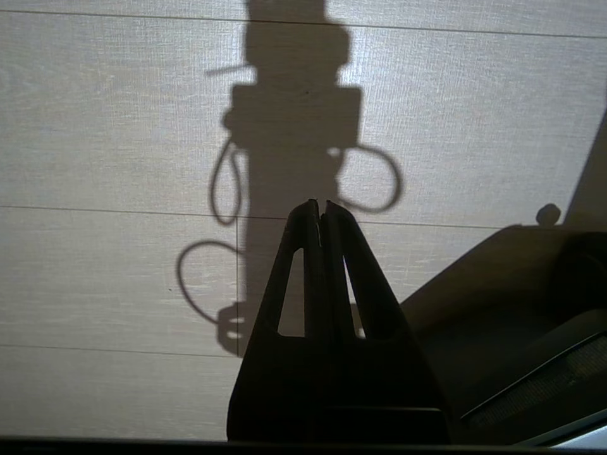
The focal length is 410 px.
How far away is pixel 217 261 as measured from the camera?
0.478 m

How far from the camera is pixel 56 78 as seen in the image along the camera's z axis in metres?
0.398

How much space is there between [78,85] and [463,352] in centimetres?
48.2

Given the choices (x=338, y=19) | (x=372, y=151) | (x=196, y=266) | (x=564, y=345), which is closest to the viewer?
(x=564, y=345)

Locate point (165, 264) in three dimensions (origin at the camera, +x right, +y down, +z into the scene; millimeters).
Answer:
(-163, 44, 478)

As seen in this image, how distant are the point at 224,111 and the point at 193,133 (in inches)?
1.57

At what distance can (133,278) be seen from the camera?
485 mm

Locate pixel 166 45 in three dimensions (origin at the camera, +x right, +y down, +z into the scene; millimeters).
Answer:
(-131, -174, 389)

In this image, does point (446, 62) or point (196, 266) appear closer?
point (446, 62)

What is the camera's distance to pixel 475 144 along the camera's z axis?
1.429 ft

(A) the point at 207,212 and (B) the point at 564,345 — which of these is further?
(A) the point at 207,212

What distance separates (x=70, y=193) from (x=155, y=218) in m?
0.097

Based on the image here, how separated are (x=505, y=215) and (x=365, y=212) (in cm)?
15.5

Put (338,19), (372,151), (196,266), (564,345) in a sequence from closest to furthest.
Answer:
(564,345), (338,19), (372,151), (196,266)

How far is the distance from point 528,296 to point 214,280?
37.6 cm

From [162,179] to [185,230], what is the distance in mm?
63

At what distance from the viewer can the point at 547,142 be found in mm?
437

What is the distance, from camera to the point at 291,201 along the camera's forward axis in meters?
0.452

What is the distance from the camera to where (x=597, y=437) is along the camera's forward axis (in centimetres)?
25.8

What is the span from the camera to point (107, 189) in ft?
1.450

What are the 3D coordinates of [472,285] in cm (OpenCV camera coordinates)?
(20.0, 7.0, 49.9)

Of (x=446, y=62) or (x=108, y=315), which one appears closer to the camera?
(x=446, y=62)

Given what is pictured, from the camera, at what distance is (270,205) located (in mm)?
453
